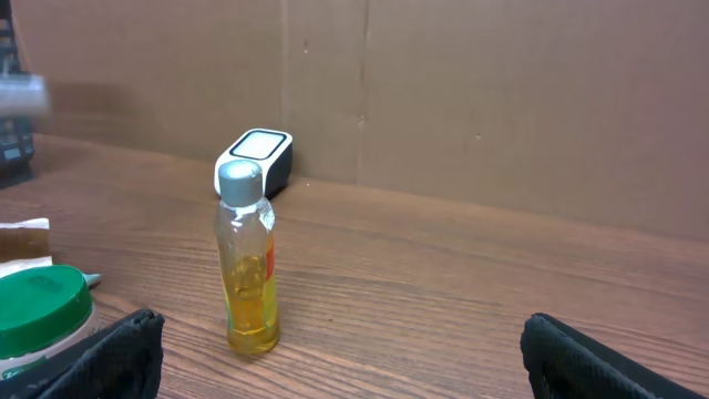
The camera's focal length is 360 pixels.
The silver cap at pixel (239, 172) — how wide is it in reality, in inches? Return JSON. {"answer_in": 1.1}
